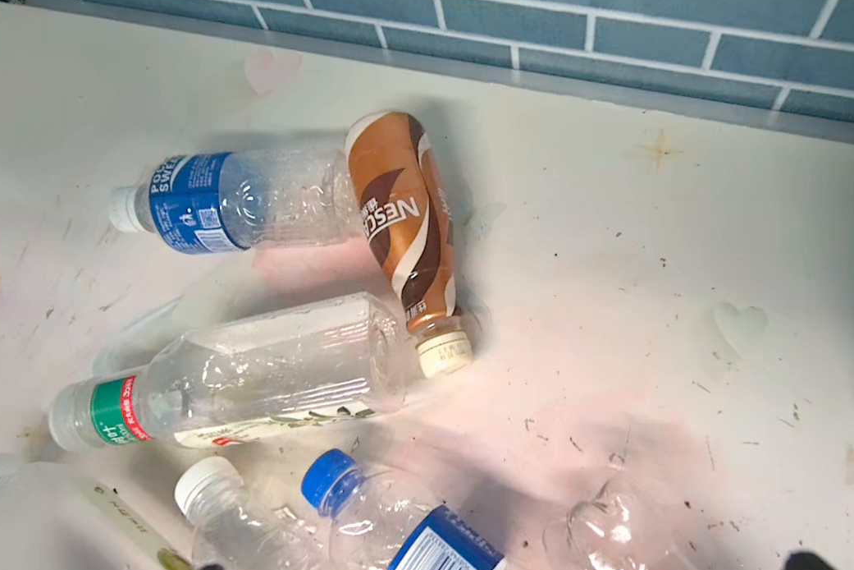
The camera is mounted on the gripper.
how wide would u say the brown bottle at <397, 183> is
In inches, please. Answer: 2.0 in
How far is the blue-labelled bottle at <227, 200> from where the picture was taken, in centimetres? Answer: 35.9 cm
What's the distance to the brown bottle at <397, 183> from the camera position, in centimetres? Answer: 35.2 cm
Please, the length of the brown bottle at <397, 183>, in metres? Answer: 0.164 m
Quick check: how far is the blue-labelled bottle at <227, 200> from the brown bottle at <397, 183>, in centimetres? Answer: 11.2 cm
